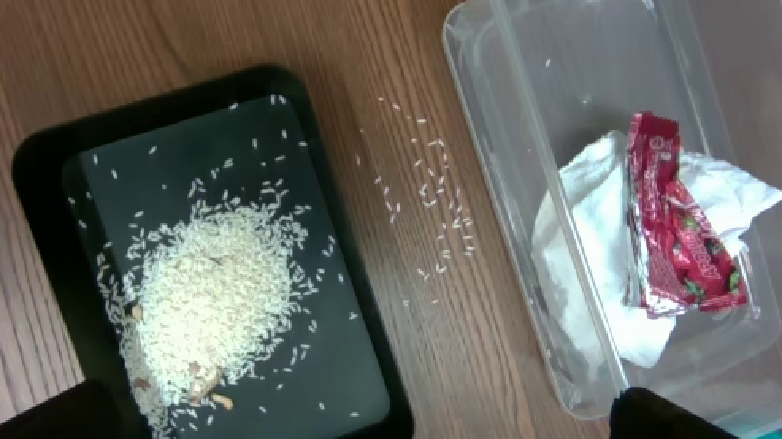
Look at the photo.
Query: how far left-right is the red wrapper at (686, 274) relative to the hand
(Unit: mm)
Result: right by 206
Query: How far in the gripper's pointing direction does the red wrapper at (686, 274) lie beyond the fingertips (mm)?
Result: 215
